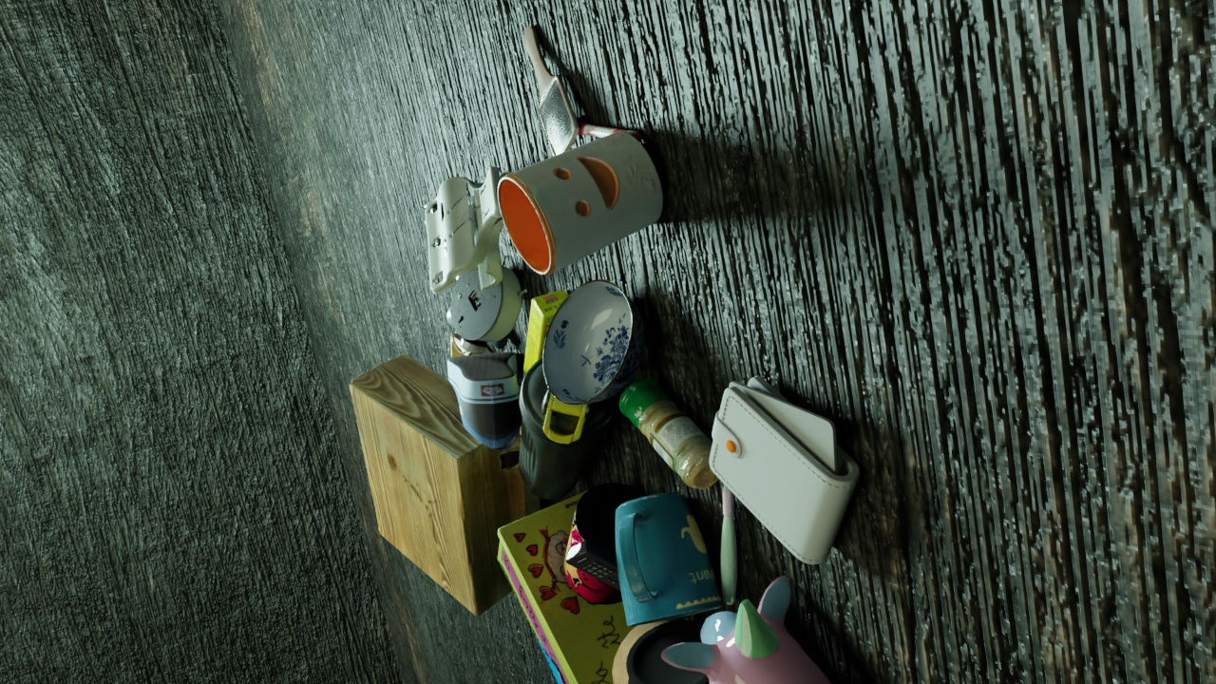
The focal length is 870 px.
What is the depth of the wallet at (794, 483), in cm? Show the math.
Opposite edges: (721, 397), (843, 518)
Real size parallel to the image plane ≈ 12.0 cm
Size in the image = sqrt((843 - 721)^2 + (518 - 397)^2) = 172 px
Distance = focal length * real size / size in the image = 870 * 12.0 / 172 = 60.7 cm
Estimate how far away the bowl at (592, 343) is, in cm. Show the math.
Opposite edges: (592, 280), (592, 403)
Real size parallel to the image plane ≈ 11.0 cm
Size in the image = 403 - 280 = 123 px
Distance = focal length * real size / size in the image = 870 * 11.0 / 123 = 77.8 cm
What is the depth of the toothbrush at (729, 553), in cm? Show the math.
Opposite edges: (728, 490), (728, 606)
Real size parallel to the image plane ≈ 9.6 cm
Size in the image = 606 - 490 = 116 px
Distance = focal length * real size / size in the image = 870 * 9.6 / 116 = 72.0 cm
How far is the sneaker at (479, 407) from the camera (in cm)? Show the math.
Opposite edges: (490, 352), (491, 448)
Real size parallel to the image plane ≈ 11.2 cm
Size in the image = sqrt((491 - 490)^2 + (448 - 352)^2) = 96 px
Distance = focal length * real size / size in the image = 870 * 11.2 / 96 = 101.5 cm
